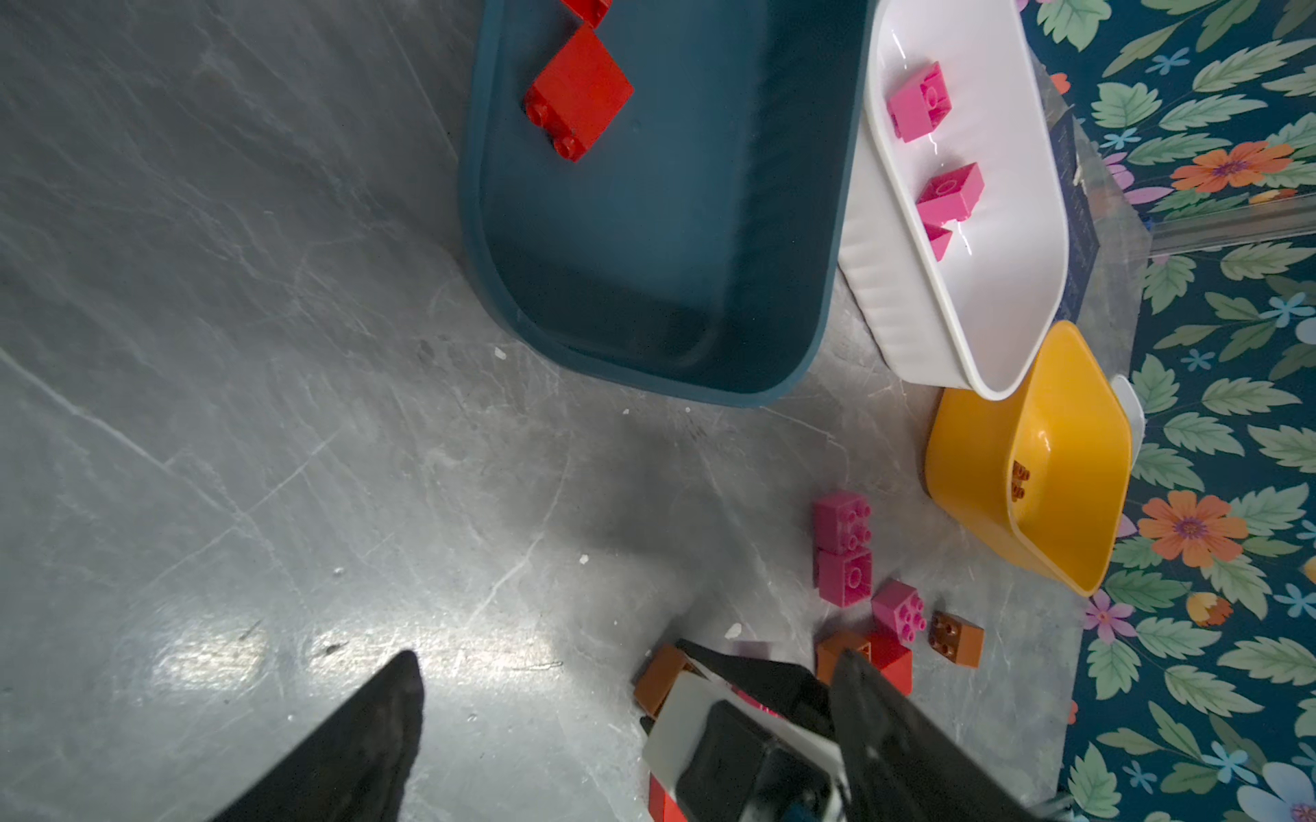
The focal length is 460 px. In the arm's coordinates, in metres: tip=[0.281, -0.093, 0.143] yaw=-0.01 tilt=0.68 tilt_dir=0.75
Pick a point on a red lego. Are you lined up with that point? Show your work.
Red lego: at (578, 95)
Where the gripper would land if lowered vertically: (491, 528)
Gap right in the picture ≈ 0.031 m
Gap up in the picture ≈ 0.176 m
Picture right, in the arm's axes = (cos(yaw), sin(yaw)) = (cos(-0.01), sin(-0.01)) = (1.000, -0.010)
Picture up, in the arm's axes = (-sin(yaw), cos(yaw)) = (0.010, 1.000)
Move = gap right * picture right + gap up * picture up = 0.031 * (1.000, -0.010) + 0.176 * (0.010, 1.000) = (0.033, 0.176) m
Target = tip + move = (0.281, -0.093) + (0.033, 0.176) = (0.314, 0.083) m
Length of the move = sqrt(0.033^2 + 0.176^2) = 0.179 m
Lined up (within 0.02 m)? 0.179 >= 0.02, so no
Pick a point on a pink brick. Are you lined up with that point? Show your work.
Pink brick: at (843, 572)
Where the gripper would land if lowered vertically: (491, 528)
Gap right in the picture ≈ 0.220 m
Gap up in the picture ≈ -0.051 m
Picture right, in the arm's axes = (cos(yaw), sin(yaw)) = (cos(-0.01), sin(-0.01)) = (1.000, -0.010)
Picture up, in the arm's axes = (-sin(yaw), cos(yaw)) = (0.010, 1.000)
Move = gap right * picture right + gap up * picture up = 0.220 * (1.000, -0.010) + (-0.051) * (0.010, 1.000) = (0.219, -0.053) m
Target = tip + move = (0.281, -0.093) + (0.219, -0.053) = (0.500, -0.146) m
Length of the move = sqrt(0.219^2 + (-0.053)^2) = 0.225 m
Lined up (within 0.02 m)? 0.225 >= 0.02, so no
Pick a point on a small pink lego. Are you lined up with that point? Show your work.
Small pink lego: at (920, 101)
Where the gripper would land if lowered vertically: (491, 528)
Gap right in the picture ≈ 0.273 m
Gap up in the picture ≈ 0.243 m
Picture right, in the arm's axes = (cos(yaw), sin(yaw)) = (cos(-0.01), sin(-0.01)) = (1.000, -0.010)
Picture up, in the arm's axes = (-sin(yaw), cos(yaw)) = (0.010, 1.000)
Move = gap right * picture right + gap up * picture up = 0.273 * (1.000, -0.010) + 0.243 * (0.010, 1.000) = (0.275, 0.240) m
Target = tip + move = (0.281, -0.093) + (0.275, 0.240) = (0.556, 0.147) m
Length of the move = sqrt(0.275^2 + 0.240^2) = 0.365 m
Lined up (within 0.02 m)? 0.365 >= 0.02, so no
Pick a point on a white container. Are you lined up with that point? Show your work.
White container: at (1012, 238)
Where the gripper would land if lowered vertically: (491, 528)
Gap right in the picture ≈ 0.385 m
Gap up in the picture ≈ 0.174 m
Picture right, in the arm's axes = (cos(yaw), sin(yaw)) = (cos(-0.01), sin(-0.01)) = (1.000, -0.010)
Picture up, in the arm's axes = (-sin(yaw), cos(yaw)) = (0.010, 1.000)
Move = gap right * picture right + gap up * picture up = 0.385 * (1.000, -0.010) + 0.174 * (0.010, 1.000) = (0.387, 0.170) m
Target = tip + move = (0.281, -0.093) + (0.387, 0.170) = (0.668, 0.077) m
Length of the move = sqrt(0.387^2 + 0.170^2) = 0.423 m
Lined up (within 0.02 m)? 0.423 >= 0.02, so no
